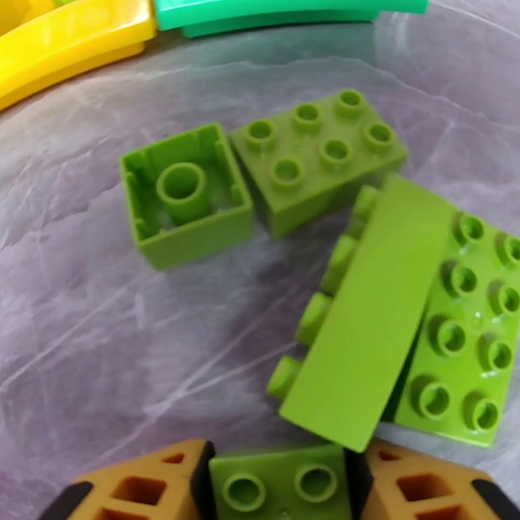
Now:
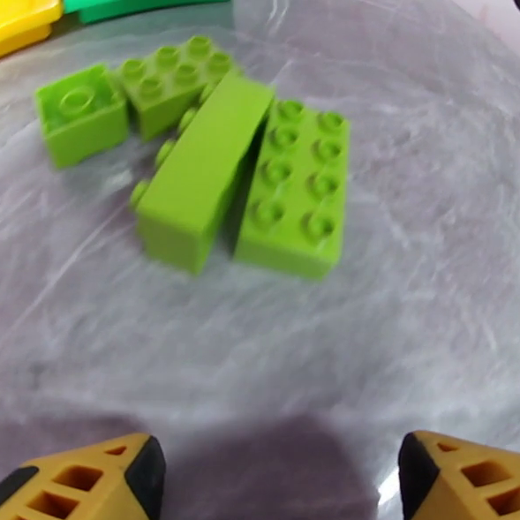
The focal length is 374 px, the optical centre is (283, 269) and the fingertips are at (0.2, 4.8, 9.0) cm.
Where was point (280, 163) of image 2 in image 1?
[453, 325]
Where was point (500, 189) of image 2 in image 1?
out of view
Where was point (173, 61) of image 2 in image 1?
[315, 128]
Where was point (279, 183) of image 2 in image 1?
[448, 354]
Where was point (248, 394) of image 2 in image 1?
out of view
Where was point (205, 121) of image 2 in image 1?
[369, 265]
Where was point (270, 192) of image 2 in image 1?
[437, 364]
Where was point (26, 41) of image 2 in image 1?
[114, 57]
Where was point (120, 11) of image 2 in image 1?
[235, 27]
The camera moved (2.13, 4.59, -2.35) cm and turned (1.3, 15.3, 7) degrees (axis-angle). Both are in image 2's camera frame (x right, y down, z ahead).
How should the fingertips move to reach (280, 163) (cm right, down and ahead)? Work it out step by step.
Match in image 1: (453, 325)
Lens distortion: small
With the camera's turn undone = (453, 325) rotated by (-1.3, -15.3, -7) degrees = (349, 315)
Disparity in y = 315 − 163 = 152 px
Pixels from centre = 315 − 269 = 46 px
Depth = (focal length × move down − pixels from centre × move ahead) / disparity = (374 × 4.59 − 46 × (-2.35)) / 152 = (1716.66 − (-108.1)) / 152 = 1824.76 / 152 = 12.0 cm
Right of the camera = (x − centre x) × depth / focal length = (280 − 283) × 12.0 / 374 = -0.1 cm
Down from the camera = (y − centre y) × depth / focal length = (163 − 269) × 12.0 / 374 = -3.4 cm
Offset = (right, down, depth) − fingertips = (-0.1, -3.4, 12.0) − (0.2, 4.8, 9.0) = (-0.3, -8.2, 3.0) cm
Between the fingers? no
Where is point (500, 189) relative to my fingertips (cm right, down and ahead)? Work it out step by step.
Match in image 1: out of view, so can't triangulate
Depth by eye ≈ 17.9 cm
Right of the camera ≈ 12.2 cm
Down from the camera ≈ -4.5 cm
Offset = (right, down, depth) − fingertips = (12.2, -4.5, 17.9) − (0.2, 4.8, 9.0) = (12.0, -9.3, 8.9) cm
Between the fingers? no
